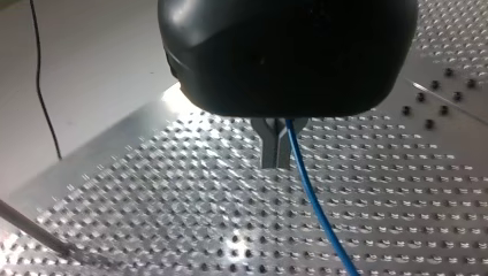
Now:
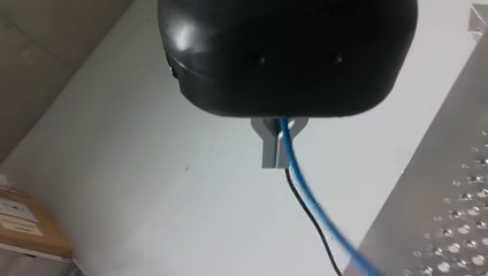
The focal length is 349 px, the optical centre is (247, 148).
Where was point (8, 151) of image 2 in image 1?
out of view
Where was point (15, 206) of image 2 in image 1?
out of view
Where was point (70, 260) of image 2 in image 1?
out of view
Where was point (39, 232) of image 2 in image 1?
out of view
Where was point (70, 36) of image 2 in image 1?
out of view
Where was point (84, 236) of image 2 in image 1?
out of view
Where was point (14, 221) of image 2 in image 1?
out of view
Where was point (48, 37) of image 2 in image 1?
out of view
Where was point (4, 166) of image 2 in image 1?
out of view
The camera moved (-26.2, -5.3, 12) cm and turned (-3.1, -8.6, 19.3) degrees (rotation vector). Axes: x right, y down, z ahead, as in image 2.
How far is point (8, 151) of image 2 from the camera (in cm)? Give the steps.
Match in image 1: out of view, so can't triangulate
Depth ~ 203.6 cm
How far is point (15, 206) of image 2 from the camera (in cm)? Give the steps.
Match in image 1: out of view, so can't triangulate
Depth ~ 143.4 cm
